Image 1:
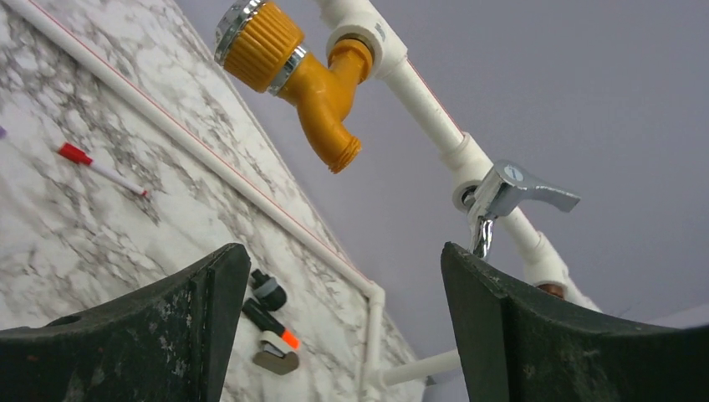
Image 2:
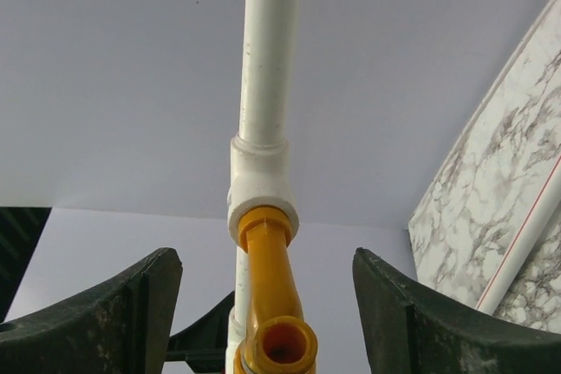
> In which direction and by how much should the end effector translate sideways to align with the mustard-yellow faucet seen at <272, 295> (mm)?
right by 3
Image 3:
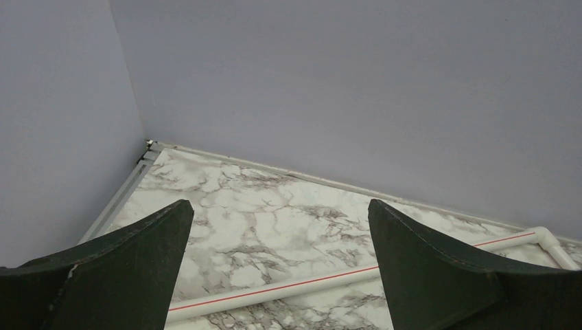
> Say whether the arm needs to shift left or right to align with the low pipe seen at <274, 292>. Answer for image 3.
left
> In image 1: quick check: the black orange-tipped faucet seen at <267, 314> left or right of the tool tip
left
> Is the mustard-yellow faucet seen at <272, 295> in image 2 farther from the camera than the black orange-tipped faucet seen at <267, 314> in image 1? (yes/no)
No
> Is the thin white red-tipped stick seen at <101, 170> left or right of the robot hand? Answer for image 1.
left
